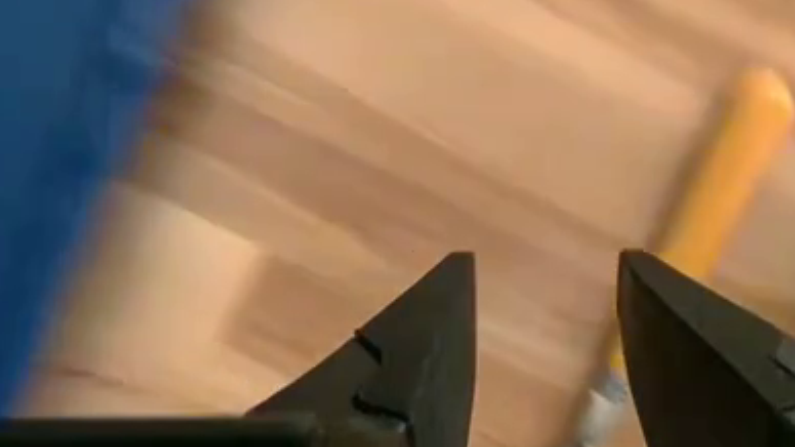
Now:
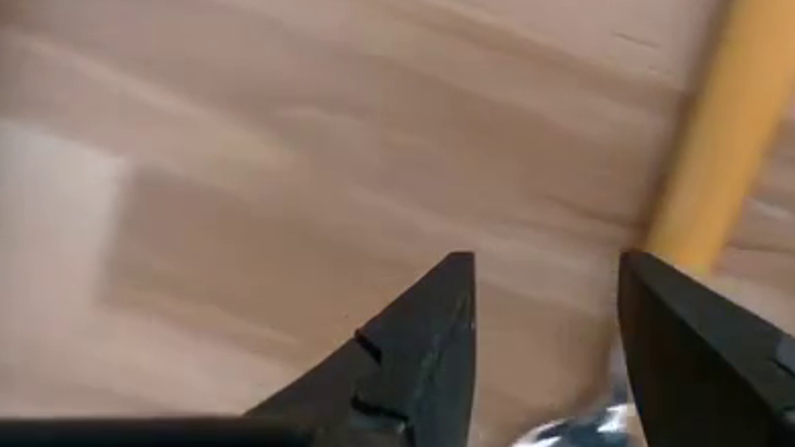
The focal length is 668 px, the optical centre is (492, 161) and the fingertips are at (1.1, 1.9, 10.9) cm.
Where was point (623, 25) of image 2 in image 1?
[607, 196]
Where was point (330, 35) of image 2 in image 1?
[410, 179]
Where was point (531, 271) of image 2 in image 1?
[523, 352]
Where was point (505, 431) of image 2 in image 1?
out of view
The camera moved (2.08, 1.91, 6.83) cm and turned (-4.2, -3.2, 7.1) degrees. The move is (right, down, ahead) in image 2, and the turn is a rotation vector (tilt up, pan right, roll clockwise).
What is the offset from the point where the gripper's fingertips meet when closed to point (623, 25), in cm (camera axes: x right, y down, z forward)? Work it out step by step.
Match in image 1: (607, 196)
Lens distortion: small
Corrected for the turn = (607, 196) rotated by (4.2, 3.2, -7.1) degrees = (646, 130)
Disparity in y = 130 − 25 = 105 px
Pixels from centre = 130 − 161 = -31 px
Depth = (focal length × move down − pixels from centre × move ahead) / disparity = (668 × 1.91 − (-31) × 6.83) / 105 = (1275.88 − (-211.73)) / 105 = 1487.61 / 105 = 14.2 cm
Right of the camera = (x − centre x) × depth / focal length = (623 − 492) × 14.2 / 668 = 2.8 cm
Down from the camera = (y − centre y) × depth / focal length = (25 − 161) × 14.2 / 668 = -2.9 cm
From the fingertips = (right, down, depth) − fingertips = (2.8, -2.9, 14.2) − (1.1, 1.9, 10.9) = (1.7, -4.8, 3.3) cm
If I closed now, would that point be between the fingertips? no
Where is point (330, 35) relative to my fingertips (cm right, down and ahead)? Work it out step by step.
Match in image 1: (410, 179)
Lens distortion: small
Corrected for the turn = (410, 179) rotated by (4.2, 3.2, -7.1) degrees = (447, 138)
Disparity in x = 447 − 330 = 117 px
Pixels from centre = 447 − 492 = -45 px
Depth = (focal length × move right − pixels from centre × move ahead) / disparity = (668 × 2.08 − (-45) × 6.83) / 117 = (1389.44 − (-307.35)) / 117 = 1696.79 / 117 = 14.5 cm
Right of the camera = (x − centre x) × depth / focal length = (330 − 492) × 14.5 / 668 = -3.5 cm
Down from the camera = (y − centre y) × depth / focal length = (35 − 161) × 14.5 / 668 = -2.7 cm
From the fingertips = (right, down, depth) − fingertips = (-3.5, -2.7, 14.5) − (1.1, 1.9, 10.9) = (-4.6, -4.6, 3.6) cm
If I closed now, would that point be between the fingertips? no
